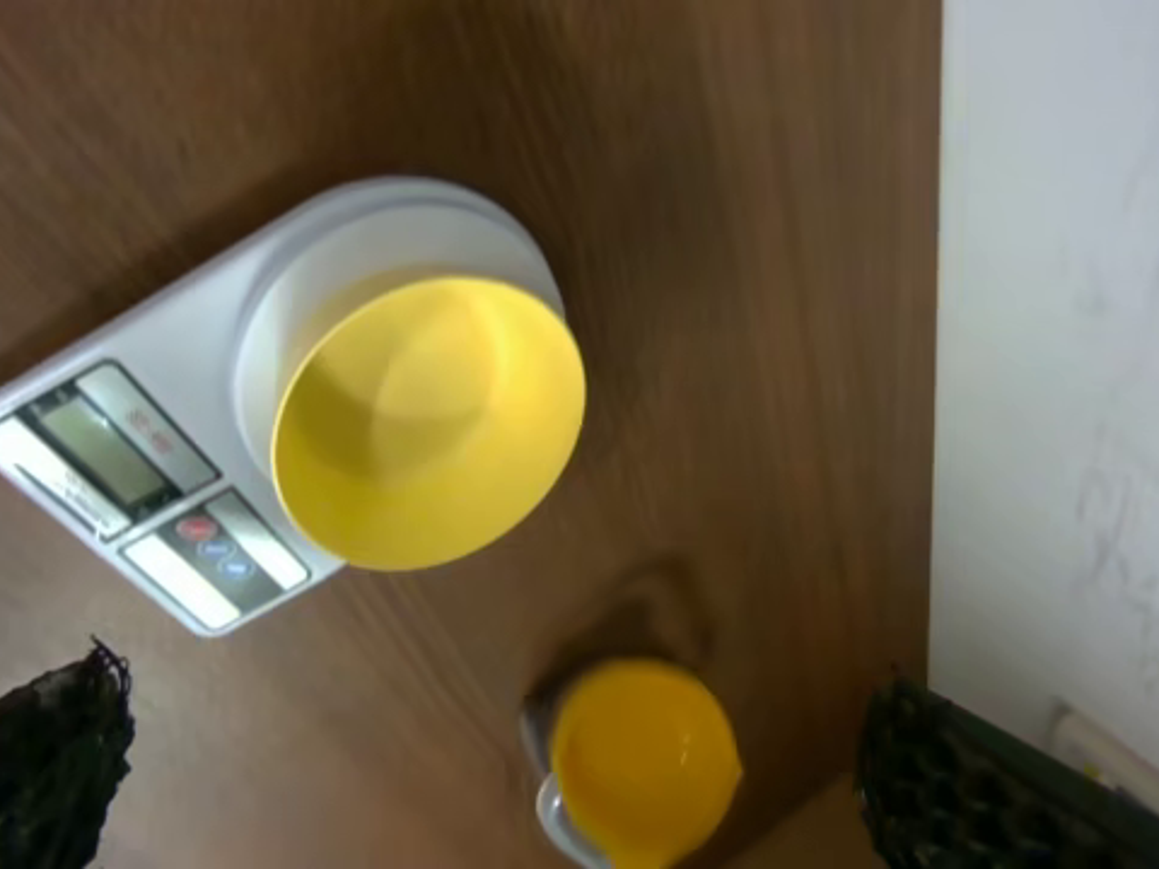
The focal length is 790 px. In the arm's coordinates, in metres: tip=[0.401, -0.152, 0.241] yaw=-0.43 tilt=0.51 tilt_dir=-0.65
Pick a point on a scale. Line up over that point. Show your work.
Scale: pixel (126, 433)
Spot straight below the gripper: (173, 198)
Gap right in the picture ≈ -0.035 m
Gap up in the picture ≈ -0.080 m
Picture right, in the arm's axes = (cos(yaw), sin(yaw)) = (cos(-0.43), sin(-0.43)) = (0.909, -0.417)
Picture up, in the arm's axes = (-sin(yaw), cos(yaw)) = (0.417, 0.909)
Move = gap right * picture right + gap up * picture up = -0.035 * (0.909, -0.417) + (-0.080) * (0.417, 0.909) = (-0.065, -0.058) m
Target = tip + move = (0.401, -0.152) + (-0.065, -0.058) = (0.336, -0.210) m
Distance to move = sqrt((-0.065)^2 + (-0.058)^2) = 0.087 m
Lined up already (within 0.02 m)? 0.087 >= 0.02, so no
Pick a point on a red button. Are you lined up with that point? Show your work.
Red button: pixel (196, 529)
Spot straight below the gripper: (173, 198)
Gap right in the picture ≈ -0.019 m (measured in the arm's xy plane; from this camera angle, the point appears right of the landing spot)
Gap up in the picture ≈ -0.133 m
Picture right, in the arm's axes = (cos(yaw), sin(yaw)) = (cos(-0.43), sin(-0.43)) = (0.909, -0.417)
Picture up, in the arm's axes = (-sin(yaw), cos(yaw)) = (0.417, 0.909)
Move = gap right * picture right + gap up * picture up = -0.019 * (0.909, -0.417) + (-0.133) * (0.417, 0.909) = (-0.073, -0.113) m
Target = tip + move = (0.401, -0.152) + (-0.073, -0.113) = (0.328, -0.265) m
Distance to move = sqrt((-0.073)^2 + (-0.113)^2) = 0.135 m
Lined up (within 0.02 m)? 0.135 >= 0.02, so no
